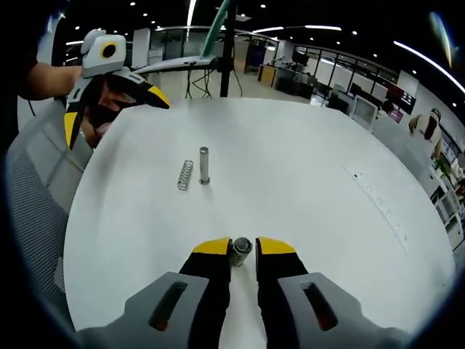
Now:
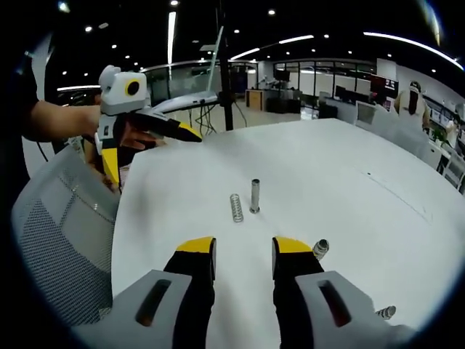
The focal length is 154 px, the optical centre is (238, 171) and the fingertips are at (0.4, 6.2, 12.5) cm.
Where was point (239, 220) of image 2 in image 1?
[184, 188]
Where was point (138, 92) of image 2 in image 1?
[114, 55]
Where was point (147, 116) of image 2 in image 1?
[122, 78]
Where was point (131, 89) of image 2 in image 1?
[106, 51]
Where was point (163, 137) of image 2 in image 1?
[134, 99]
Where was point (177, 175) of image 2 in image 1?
[147, 136]
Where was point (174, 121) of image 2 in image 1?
[146, 84]
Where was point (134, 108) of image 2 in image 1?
[110, 70]
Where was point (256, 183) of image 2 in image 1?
[205, 152]
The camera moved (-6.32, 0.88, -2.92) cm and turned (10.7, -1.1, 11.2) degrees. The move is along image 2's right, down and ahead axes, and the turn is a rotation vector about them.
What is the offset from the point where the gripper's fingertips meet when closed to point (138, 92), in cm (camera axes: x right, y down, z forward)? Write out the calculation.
Match in image 1: (114, 55)
Lens distortion: too large to triangulate
Estimated depth ≈ 17.7 cm
Right of the camera ≈ -15.4 cm
Down from the camera ≈ -12.1 cm
Offset = (right, down, depth) − fingertips = (-15.4, -12.1, 17.7) − (0.4, 6.2, 12.5) = (-15.8, -18.3, 5.2) cm
If I closed now, would that point be between the fingertips? no
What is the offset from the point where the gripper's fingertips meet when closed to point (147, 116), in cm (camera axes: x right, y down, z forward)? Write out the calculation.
Match in image 1: (122, 78)
Lens distortion: too large to triangulate
Estimated depth ≈ 21.4 cm
Right of the camera ≈ -15.4 cm
Down from the camera ≈ -9.2 cm
Offset = (right, down, depth) − fingertips = (-15.4, -9.2, 21.4) − (0.4, 6.2, 12.5) = (-15.8, -15.4, 8.9) cm
If I closed now, would that point be between the fingertips? no
